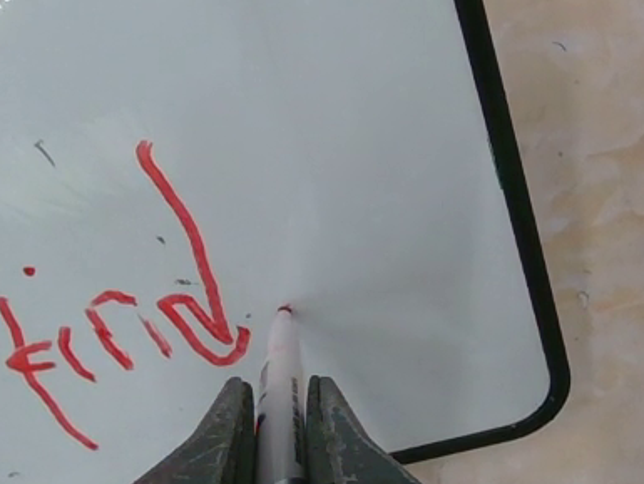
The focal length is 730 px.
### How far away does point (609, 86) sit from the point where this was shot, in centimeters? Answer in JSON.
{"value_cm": 28.9}

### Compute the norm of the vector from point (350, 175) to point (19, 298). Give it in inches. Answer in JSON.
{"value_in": 4.0}

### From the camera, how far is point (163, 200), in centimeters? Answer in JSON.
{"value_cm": 18.6}

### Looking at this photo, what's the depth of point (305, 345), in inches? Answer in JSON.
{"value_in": 8.1}

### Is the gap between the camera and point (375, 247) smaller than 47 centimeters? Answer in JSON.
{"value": true}

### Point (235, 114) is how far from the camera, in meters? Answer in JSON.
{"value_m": 0.175}

